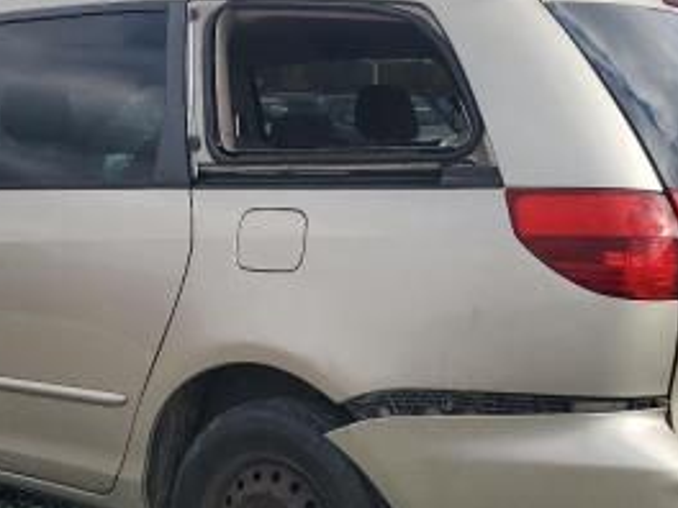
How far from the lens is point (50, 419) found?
3800 mm

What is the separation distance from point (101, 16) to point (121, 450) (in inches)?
50.0

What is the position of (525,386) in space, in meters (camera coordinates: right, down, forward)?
(0.41, 0.30, 2.98)

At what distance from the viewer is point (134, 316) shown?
11.6 ft

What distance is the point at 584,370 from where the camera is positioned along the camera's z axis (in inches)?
115

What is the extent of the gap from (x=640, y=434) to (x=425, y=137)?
90cm

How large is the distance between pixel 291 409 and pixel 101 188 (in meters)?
0.89

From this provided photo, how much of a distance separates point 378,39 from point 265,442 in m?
1.05

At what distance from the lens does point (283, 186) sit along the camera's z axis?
334cm

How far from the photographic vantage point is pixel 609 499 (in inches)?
115

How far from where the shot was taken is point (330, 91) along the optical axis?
3.52 metres

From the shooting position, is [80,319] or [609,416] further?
[80,319]

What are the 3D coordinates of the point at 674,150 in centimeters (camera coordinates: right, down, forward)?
(76, -23, 310)

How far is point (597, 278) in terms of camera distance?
2.93 metres

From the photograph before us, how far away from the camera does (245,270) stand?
10.9ft

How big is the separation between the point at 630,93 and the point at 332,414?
3.38 ft

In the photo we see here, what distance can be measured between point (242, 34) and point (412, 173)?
0.75m

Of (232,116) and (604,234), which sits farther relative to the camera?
(232,116)

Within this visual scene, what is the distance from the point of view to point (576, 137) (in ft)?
9.93

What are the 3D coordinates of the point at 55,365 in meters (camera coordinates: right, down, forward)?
(-0.81, 0.32, 3.74)

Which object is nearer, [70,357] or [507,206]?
[507,206]
